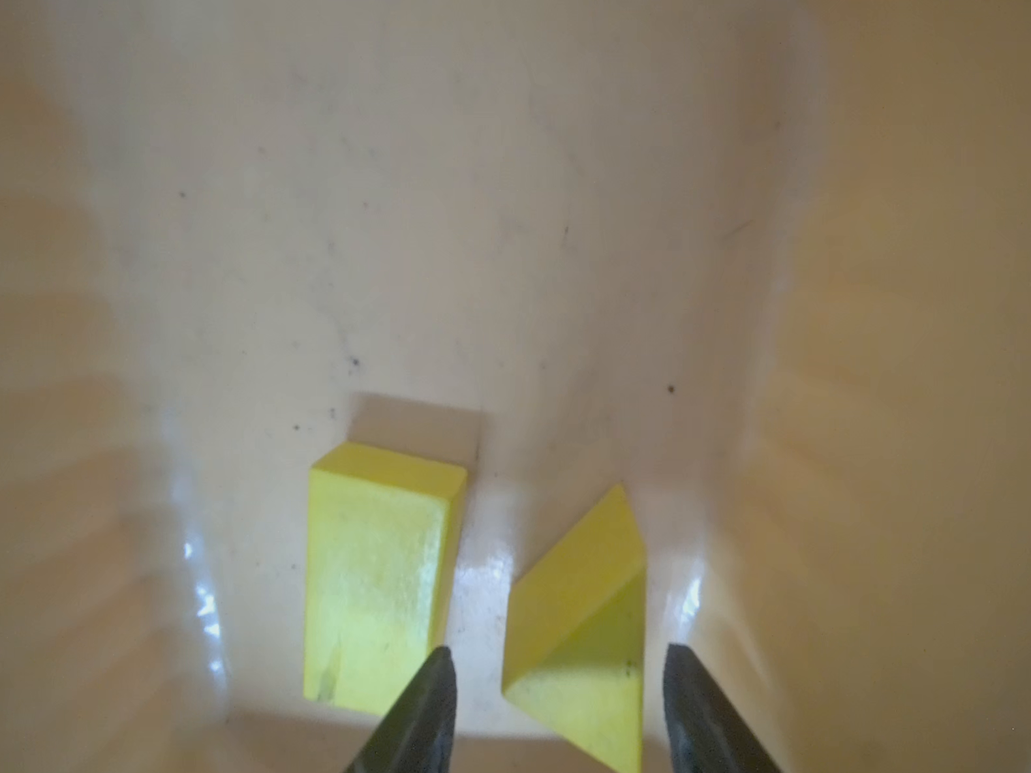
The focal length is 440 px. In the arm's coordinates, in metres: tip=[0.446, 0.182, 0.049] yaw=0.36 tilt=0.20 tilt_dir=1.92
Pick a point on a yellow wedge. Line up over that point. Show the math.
Yellow wedge: at (583, 611)
Going straight down, the gripper lands at: (562, 664)
Offset right in the image ≈ 0.004 m
Offset up in the image ≈ 0.018 m
Image right, in the arm's axes = (cos(yaw), sin(yaw)) = (cos(0.36), sin(0.36)) = (0.936, 0.352)
Image up, in the arm's axes = (-sin(yaw), cos(yaw)) = (-0.352, 0.936)
Move = offset right * image right + offset up * image up = 0.004 * (0.936, 0.352) + 0.018 * (-0.352, 0.936) = (-0.003, 0.018) m
Target = tip + move = (0.446, 0.182) + (-0.003, 0.018) = (0.443, 0.200) m
Length of the move = sqrt((-0.003)^2 + 0.018^2) = 0.018 m
Lined up before the move (within 0.02 m)? 0.018 < 0.02, so yes
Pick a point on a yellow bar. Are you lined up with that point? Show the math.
Yellow bar: at (370, 575)
Going straight down, the gripper lands at: (562, 664)
Offset right in the image ≈ -0.041 m
Offset up in the image ≈ 0.018 m
Image right, in the arm's axes = (cos(yaw), sin(yaw)) = (cos(0.36), sin(0.36)) = (0.936, 0.352)
Image up, in the arm's axes = (-sin(yaw), cos(yaw)) = (-0.352, 0.936)
Move = offset right * image right + offset up * image up = -0.041 * (0.936, 0.352) + 0.018 * (-0.352, 0.936) = (-0.045, 0.002) m
Target = tip + move = (0.446, 0.182) + (-0.045, 0.002) = (0.401, 0.184) m
Length of the move = sqrt((-0.045)^2 + 0.002^2) = 0.045 m
Lined up (within 0.02 m)? 0.045 >= 0.02, so no
